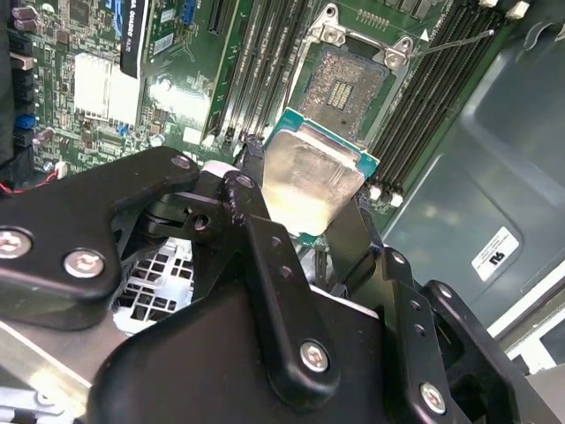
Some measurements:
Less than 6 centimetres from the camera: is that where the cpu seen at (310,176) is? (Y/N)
N
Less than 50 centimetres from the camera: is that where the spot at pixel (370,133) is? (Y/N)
Y
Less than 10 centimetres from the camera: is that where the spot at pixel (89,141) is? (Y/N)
N
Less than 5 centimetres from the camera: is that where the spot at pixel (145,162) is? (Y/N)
N
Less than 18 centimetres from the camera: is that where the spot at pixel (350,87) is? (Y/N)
N
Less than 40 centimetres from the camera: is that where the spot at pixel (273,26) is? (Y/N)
Y
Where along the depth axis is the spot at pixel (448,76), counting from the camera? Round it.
25 centimetres
